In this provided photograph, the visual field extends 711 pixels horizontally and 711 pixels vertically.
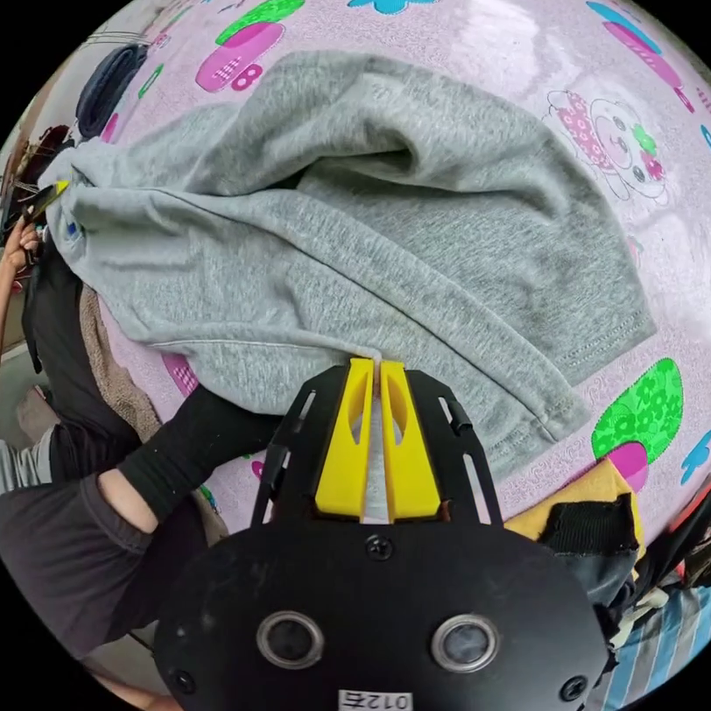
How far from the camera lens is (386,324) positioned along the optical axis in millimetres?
145

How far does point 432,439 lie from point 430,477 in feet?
0.048

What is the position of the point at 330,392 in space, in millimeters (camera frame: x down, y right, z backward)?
(15, -10, -96)

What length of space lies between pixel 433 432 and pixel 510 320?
0.326 feet

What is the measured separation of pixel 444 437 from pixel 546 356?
11.0 centimetres

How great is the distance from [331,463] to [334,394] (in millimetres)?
31

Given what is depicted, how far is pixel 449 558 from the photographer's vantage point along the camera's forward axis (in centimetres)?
4.0

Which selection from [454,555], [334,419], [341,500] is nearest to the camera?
[454,555]

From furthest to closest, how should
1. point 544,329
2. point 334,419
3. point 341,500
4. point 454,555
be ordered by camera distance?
point 544,329
point 334,419
point 341,500
point 454,555

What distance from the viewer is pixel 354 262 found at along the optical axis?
0.138m

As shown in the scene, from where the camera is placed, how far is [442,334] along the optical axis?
0.453ft

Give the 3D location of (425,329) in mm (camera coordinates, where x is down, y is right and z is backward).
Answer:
(-15, 41, -141)

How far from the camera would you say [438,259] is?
132 mm

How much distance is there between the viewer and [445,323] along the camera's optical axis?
13.6 cm

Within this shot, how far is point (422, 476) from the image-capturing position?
64mm

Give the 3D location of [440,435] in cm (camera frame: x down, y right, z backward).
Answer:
(2.7, 2.8, -7.7)

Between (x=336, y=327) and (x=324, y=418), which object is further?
(x=336, y=327)

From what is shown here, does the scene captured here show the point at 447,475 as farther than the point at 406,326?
No

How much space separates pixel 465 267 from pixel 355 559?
14.4 cm

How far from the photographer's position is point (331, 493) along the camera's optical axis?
62 mm

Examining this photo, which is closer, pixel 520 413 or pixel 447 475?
pixel 447 475

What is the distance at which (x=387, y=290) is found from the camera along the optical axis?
13.8 centimetres

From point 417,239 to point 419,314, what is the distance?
0.045m
